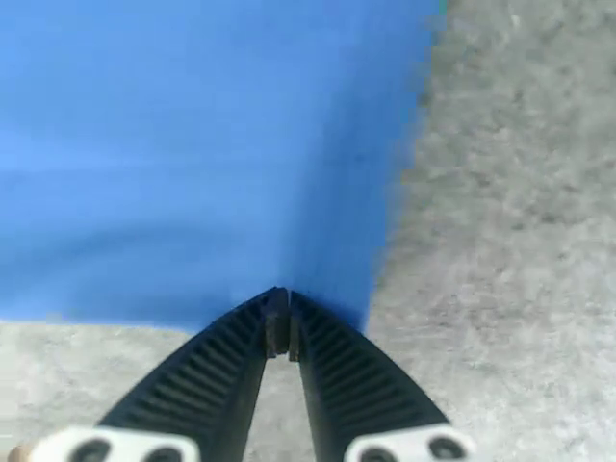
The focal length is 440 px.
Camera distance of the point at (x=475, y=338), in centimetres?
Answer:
14.9cm, roughly.
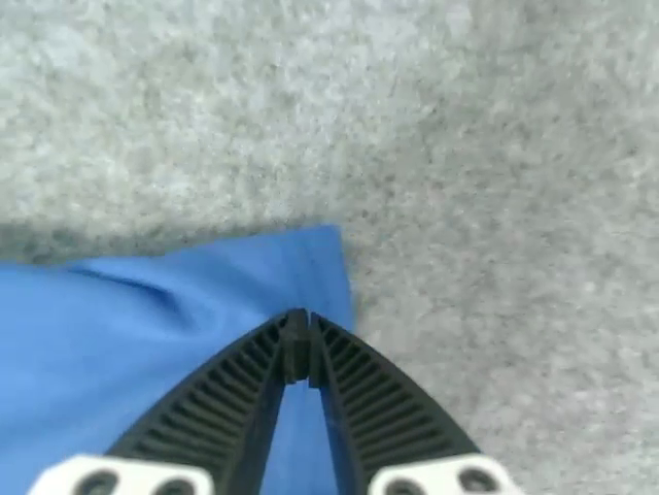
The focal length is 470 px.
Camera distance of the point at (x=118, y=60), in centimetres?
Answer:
14.0cm, roughly.
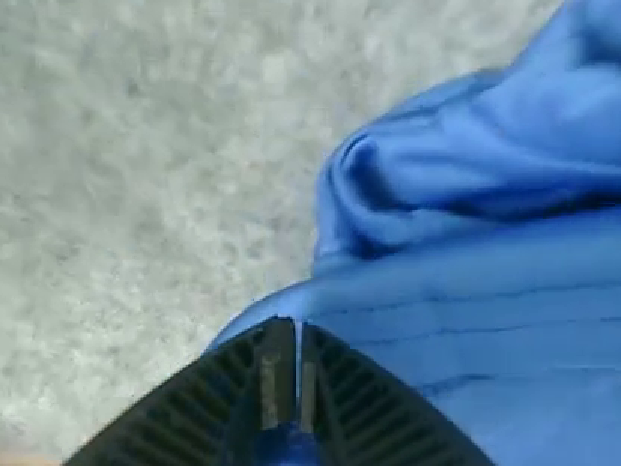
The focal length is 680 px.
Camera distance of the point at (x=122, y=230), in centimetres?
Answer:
17.8cm, roughly.
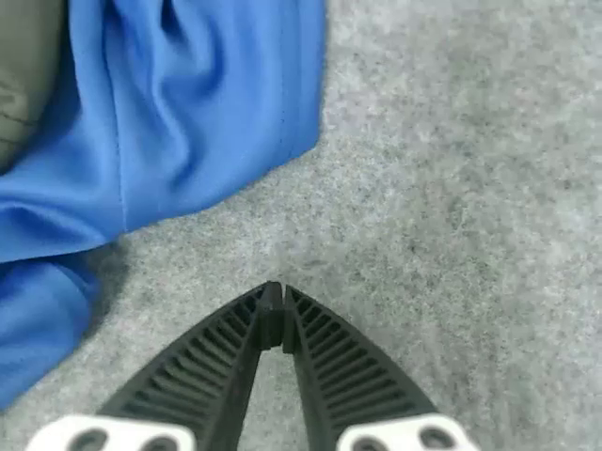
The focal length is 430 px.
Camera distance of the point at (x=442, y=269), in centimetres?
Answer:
13.8cm, roughly.
